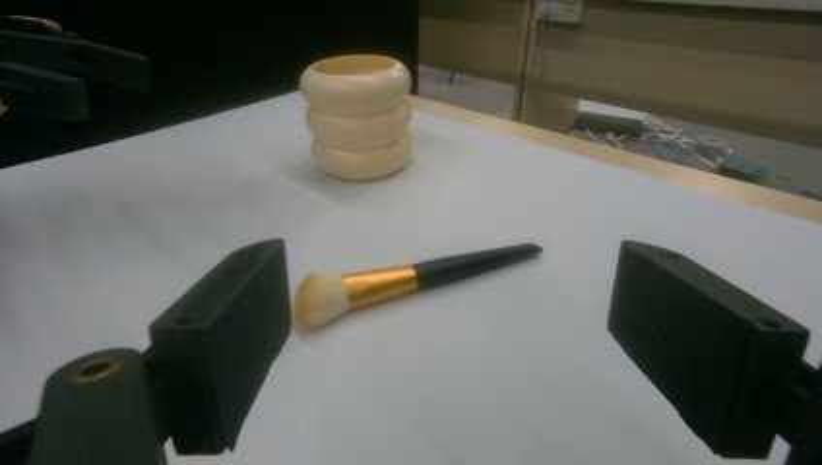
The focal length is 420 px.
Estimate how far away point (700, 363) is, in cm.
7.4
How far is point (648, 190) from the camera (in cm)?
38.9
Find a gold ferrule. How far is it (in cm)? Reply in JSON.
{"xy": [375, 285], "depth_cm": 26.7}
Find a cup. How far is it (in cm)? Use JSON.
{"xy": [355, 86], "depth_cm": 35.8}
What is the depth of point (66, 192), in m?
0.411
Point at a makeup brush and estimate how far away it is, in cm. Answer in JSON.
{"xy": [332, 295], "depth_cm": 25.4}
